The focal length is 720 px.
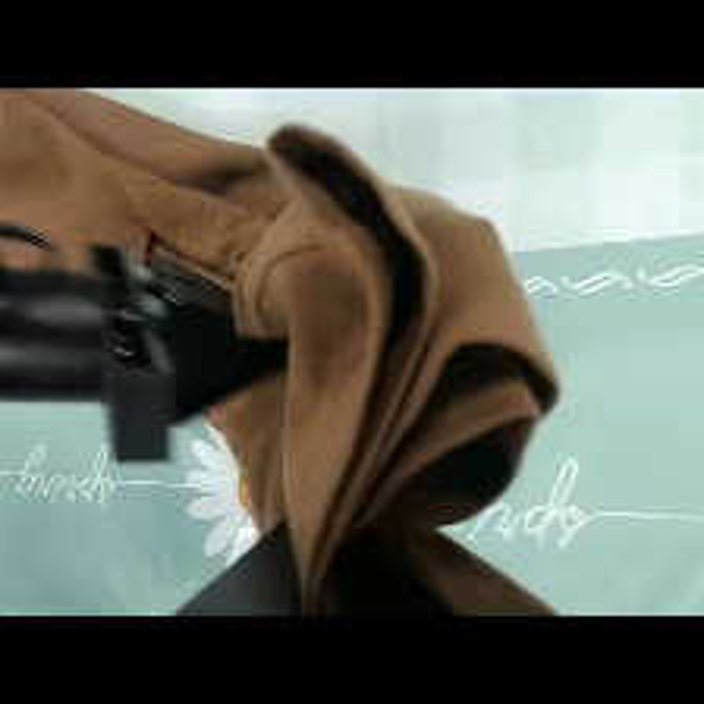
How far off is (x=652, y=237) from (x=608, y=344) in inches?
2.14

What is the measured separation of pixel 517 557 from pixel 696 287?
160mm

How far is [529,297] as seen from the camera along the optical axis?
374 mm

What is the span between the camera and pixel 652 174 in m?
0.347

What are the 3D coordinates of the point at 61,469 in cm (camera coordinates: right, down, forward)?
(-18.3, 5.9, 54.0)

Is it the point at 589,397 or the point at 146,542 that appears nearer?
the point at 589,397

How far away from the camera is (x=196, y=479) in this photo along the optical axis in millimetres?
483

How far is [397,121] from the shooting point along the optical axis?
0.410 m

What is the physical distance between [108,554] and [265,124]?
1.036 feet

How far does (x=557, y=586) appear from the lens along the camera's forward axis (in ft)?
1.221

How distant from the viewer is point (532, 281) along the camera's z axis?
14.72 inches

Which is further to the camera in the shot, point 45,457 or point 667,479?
point 45,457

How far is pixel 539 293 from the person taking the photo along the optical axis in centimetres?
37.2

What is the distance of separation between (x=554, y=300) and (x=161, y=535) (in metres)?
0.299

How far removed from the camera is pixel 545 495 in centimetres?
37.6

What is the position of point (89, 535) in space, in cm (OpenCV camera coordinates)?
(-15.8, 10.6, 52.8)

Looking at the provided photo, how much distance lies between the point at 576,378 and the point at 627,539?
3.22 inches

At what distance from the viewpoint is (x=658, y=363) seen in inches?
13.56

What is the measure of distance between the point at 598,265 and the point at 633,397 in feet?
0.221

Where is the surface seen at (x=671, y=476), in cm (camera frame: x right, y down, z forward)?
(17.2, 4.0, 34.1)

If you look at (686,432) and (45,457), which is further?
(45,457)
